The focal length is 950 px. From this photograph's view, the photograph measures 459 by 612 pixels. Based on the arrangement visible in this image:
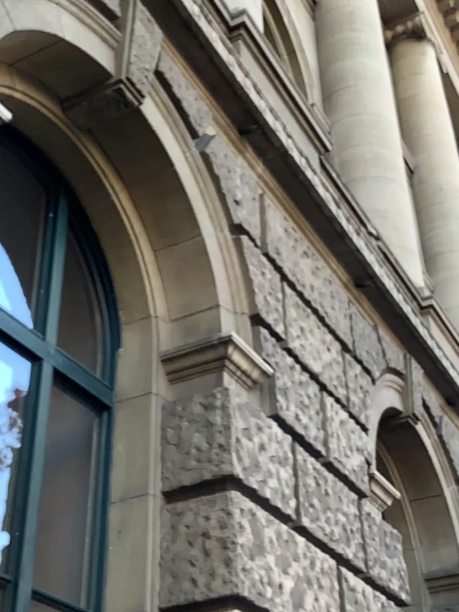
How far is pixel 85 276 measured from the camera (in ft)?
15.3

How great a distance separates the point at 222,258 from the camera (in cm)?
491

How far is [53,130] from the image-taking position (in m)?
4.47

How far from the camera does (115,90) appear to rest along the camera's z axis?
177 inches

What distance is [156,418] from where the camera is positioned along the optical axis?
4.45m

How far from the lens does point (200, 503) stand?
411cm

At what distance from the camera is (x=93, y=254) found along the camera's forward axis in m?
4.79

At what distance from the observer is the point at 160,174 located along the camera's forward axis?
4755 mm

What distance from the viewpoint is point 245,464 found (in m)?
4.44

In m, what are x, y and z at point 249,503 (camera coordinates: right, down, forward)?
(0.09, 0.90, 4.36)

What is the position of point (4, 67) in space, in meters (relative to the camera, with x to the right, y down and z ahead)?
(-0.97, -1.03, 4.09)
